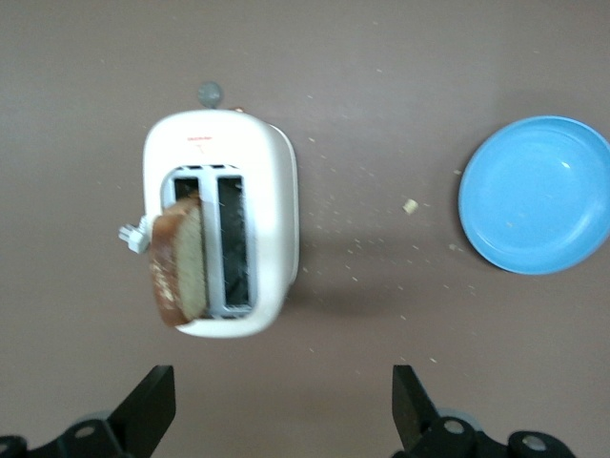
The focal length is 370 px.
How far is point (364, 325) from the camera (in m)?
0.528
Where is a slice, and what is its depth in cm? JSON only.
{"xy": [176, 240], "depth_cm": 29.1}
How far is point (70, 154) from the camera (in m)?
0.506
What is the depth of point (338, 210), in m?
0.501
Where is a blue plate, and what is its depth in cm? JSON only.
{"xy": [535, 190], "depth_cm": 47.4}
